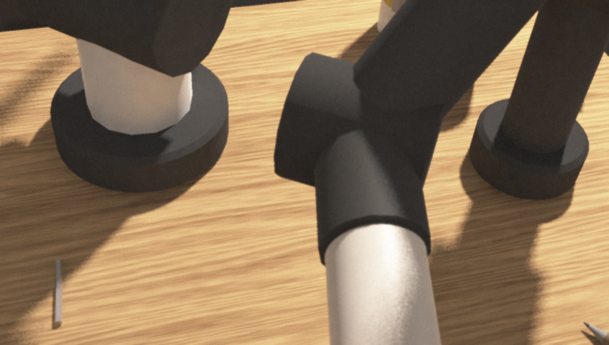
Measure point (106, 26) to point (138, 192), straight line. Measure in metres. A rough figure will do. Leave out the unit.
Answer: 0.13
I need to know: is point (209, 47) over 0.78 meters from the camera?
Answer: no
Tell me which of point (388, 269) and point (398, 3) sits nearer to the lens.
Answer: point (388, 269)
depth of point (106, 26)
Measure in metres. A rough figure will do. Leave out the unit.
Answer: 0.47
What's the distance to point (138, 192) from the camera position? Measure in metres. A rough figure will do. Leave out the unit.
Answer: 0.56
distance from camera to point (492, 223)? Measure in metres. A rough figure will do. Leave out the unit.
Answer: 0.57
